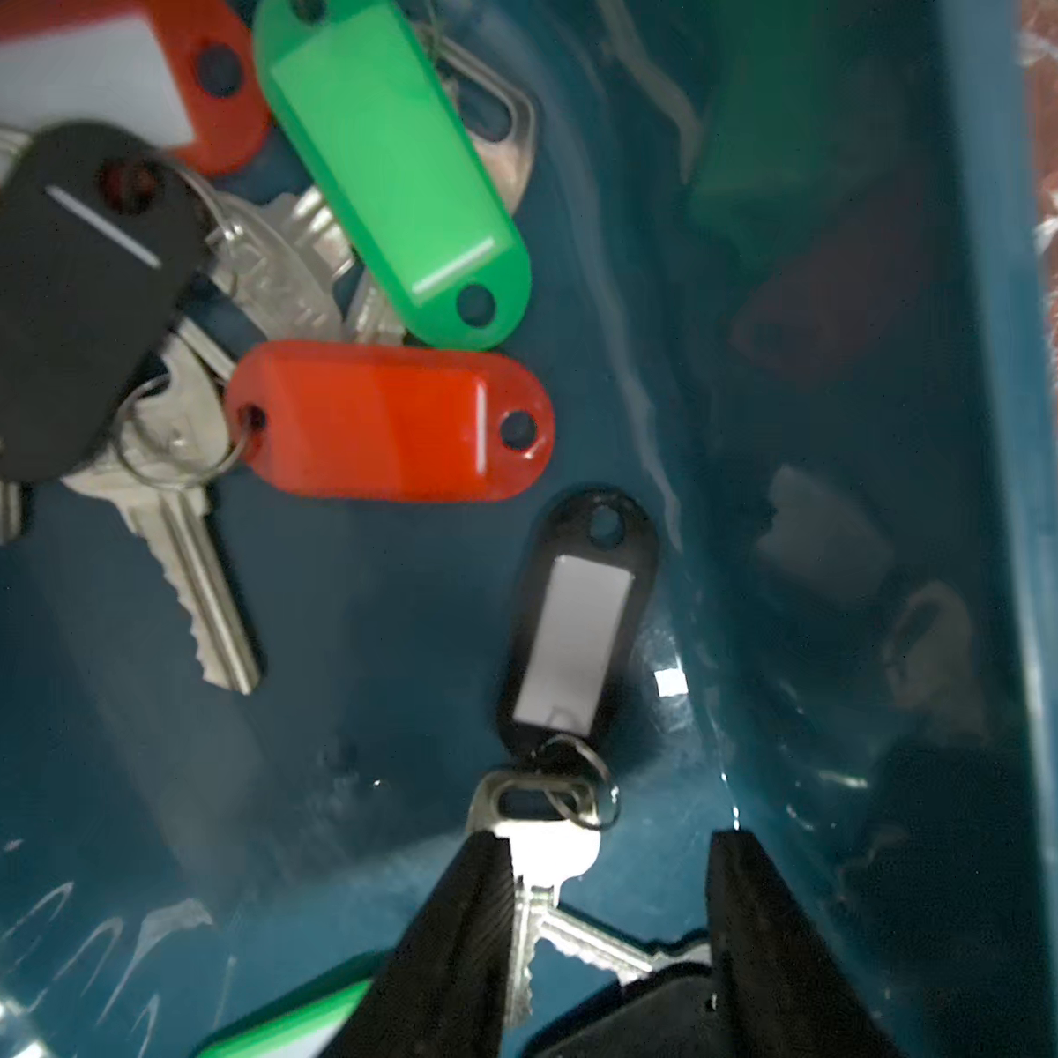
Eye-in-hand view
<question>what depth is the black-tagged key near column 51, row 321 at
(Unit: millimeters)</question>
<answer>81</answer>
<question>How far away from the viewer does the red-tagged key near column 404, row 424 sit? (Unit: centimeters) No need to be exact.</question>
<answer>9</answer>
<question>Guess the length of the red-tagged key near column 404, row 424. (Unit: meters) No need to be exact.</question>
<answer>0.05</answer>
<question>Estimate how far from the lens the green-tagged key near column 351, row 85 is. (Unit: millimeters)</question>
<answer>80</answer>
